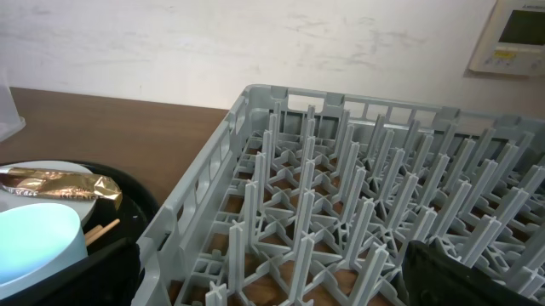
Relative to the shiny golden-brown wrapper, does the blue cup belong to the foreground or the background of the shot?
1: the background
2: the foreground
2
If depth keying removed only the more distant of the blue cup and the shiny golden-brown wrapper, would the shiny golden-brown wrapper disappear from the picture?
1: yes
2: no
1
